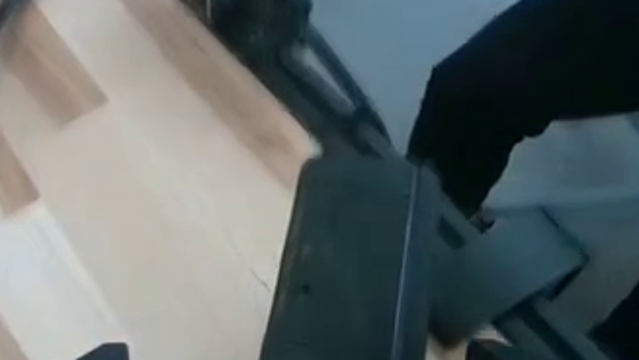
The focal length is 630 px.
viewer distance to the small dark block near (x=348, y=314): 120 millimeters
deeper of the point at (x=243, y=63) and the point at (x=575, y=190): The point at (x=575, y=190)
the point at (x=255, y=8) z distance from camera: 254 millimeters
